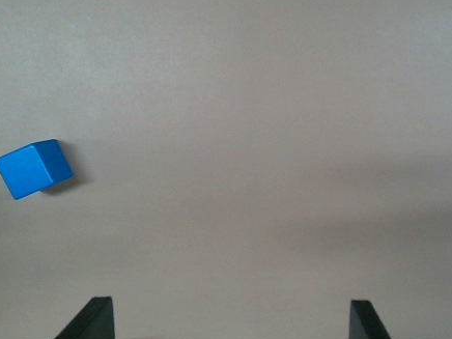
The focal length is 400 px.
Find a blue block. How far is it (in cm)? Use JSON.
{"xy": [37, 166], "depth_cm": 43.0}
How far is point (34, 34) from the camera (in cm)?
46.1
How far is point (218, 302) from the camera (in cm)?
51.3
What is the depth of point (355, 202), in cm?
49.5
